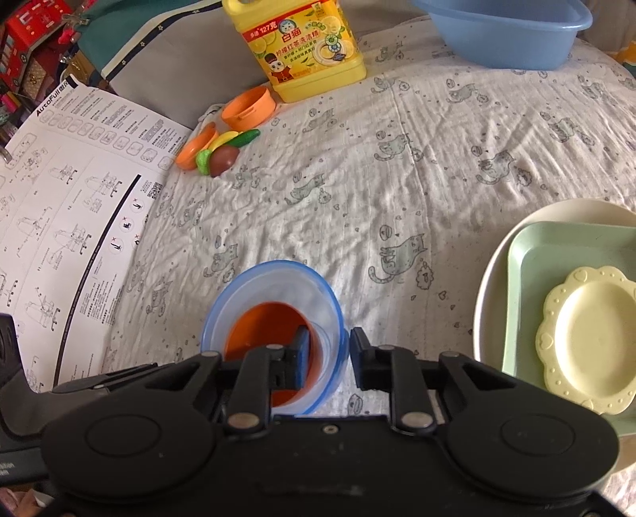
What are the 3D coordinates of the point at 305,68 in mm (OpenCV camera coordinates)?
(-36, -285, 368)

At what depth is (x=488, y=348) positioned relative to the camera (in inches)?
5.92

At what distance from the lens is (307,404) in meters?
0.132

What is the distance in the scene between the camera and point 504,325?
0.501 feet

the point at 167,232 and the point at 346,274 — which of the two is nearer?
the point at 346,274

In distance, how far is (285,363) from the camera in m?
0.097

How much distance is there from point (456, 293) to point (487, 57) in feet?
1.063

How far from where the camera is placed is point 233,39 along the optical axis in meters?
0.451

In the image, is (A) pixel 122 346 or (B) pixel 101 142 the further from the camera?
(B) pixel 101 142

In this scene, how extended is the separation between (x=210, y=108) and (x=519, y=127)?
604 millimetres

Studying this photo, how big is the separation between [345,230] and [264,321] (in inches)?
4.71

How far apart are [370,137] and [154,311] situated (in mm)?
331

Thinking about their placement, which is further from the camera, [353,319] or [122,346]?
[122,346]

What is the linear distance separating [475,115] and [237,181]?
0.303 metres

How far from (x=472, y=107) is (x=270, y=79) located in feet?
1.004

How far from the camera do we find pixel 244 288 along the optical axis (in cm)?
17.8

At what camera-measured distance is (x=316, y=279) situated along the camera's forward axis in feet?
0.518

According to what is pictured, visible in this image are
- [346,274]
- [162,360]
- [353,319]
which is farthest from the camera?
[162,360]

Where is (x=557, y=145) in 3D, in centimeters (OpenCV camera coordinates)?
(22.0, -11.3, 20.5)

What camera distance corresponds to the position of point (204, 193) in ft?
1.302

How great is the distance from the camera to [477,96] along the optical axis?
276 millimetres

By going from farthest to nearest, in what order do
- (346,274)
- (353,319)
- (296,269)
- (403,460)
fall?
(346,274), (353,319), (296,269), (403,460)

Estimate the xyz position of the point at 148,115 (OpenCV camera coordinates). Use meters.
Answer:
(-0.471, -0.382, 0.593)
